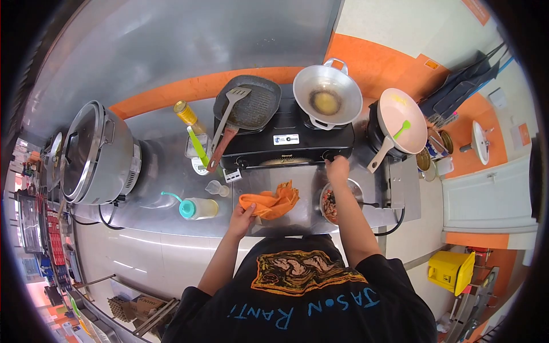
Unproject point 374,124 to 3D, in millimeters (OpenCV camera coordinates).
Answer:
(449, -237, 676)

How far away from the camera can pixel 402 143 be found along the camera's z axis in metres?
0.663

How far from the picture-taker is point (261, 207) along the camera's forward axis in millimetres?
593

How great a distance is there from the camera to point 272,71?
831mm

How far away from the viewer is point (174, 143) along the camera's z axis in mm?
811

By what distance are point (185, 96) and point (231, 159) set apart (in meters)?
0.647

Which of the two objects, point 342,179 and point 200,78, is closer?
point 342,179

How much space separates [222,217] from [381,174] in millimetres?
789

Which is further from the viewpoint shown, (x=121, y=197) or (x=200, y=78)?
(x=200, y=78)

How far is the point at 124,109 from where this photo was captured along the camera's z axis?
88.9 centimetres

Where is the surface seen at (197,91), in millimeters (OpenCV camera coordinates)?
(-489, -545, 945)

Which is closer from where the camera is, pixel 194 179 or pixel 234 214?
pixel 234 214

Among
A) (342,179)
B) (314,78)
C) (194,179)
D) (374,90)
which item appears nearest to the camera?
(342,179)

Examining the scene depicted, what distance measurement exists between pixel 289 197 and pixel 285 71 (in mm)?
671

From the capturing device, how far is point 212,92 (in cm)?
98.5

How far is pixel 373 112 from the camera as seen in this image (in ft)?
2.143

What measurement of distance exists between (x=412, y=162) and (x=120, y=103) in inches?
75.69

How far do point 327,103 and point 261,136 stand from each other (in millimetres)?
311

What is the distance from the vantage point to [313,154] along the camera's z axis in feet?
2.398

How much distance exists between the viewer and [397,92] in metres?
0.627

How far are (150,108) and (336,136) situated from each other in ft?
3.997

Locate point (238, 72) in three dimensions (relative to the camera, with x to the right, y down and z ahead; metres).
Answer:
(-0.198, -0.582, 0.838)

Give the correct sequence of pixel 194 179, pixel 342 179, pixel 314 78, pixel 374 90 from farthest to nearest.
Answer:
pixel 374 90
pixel 194 179
pixel 314 78
pixel 342 179
